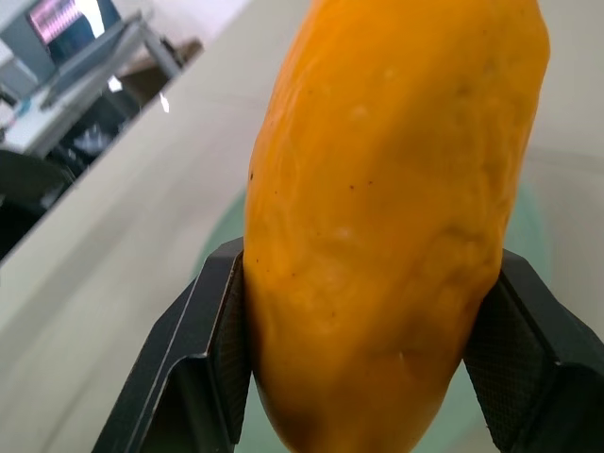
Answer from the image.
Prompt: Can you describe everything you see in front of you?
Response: A smooth, rounded, elongated orange object that looks like a fruit or vegetable is between my black gripper fingers. Below it is a pale green round thing, perhaps a plate, on a light-coloured surface. In the blurry background at the upper left there is a desk with what looks like a screen, and something dark beside it.

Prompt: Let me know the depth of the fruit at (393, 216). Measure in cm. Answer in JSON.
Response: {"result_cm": 5.7}

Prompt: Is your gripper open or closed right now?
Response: My gripper is partly open, with its black fingers on either side of a thick orange object.

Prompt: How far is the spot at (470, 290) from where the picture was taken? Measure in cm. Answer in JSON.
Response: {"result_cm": 6.4}

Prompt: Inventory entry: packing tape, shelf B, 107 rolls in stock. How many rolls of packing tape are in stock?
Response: There are 107 rolls of packing tape in stock.

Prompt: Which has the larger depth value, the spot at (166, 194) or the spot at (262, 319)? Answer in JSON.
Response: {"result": "spot at (166, 194)"}

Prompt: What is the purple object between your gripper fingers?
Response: The object between my fingers is orange, not purple, and it looks like a fruit or vegetable.

